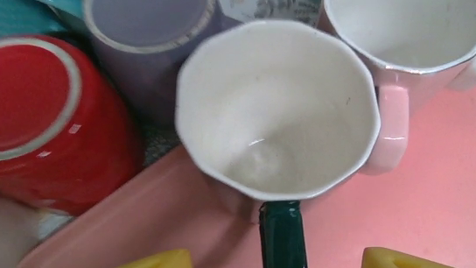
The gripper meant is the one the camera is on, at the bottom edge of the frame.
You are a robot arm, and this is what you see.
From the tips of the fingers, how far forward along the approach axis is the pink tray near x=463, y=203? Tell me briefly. 128 millimeters from the fingertips.
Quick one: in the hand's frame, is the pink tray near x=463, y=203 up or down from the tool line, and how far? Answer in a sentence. The gripper should go 75 millimeters down.
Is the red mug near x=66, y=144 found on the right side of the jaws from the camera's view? Nope
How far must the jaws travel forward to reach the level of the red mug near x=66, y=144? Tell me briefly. 77 millimeters forward.
